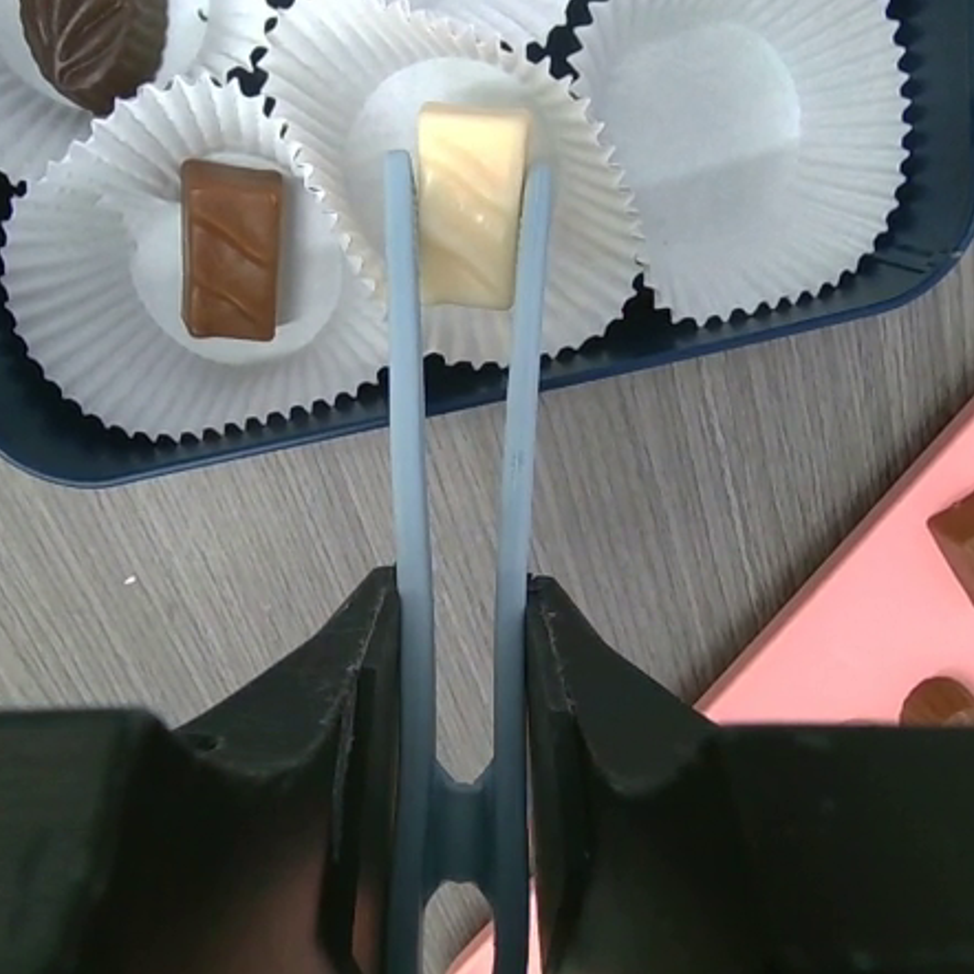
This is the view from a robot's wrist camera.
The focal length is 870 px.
Q1. After the brown bar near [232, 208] and the cream-white chocolate cube near [472, 148] trade places, the cream-white chocolate cube near [472, 148] ends up on which side of where it started in the image, right or left?
A1. left

Q2. After a horizontal flip of the picture, would the brown bar sit further to the left or right than the cream-white chocolate cube near [472, 148]?
A2. right

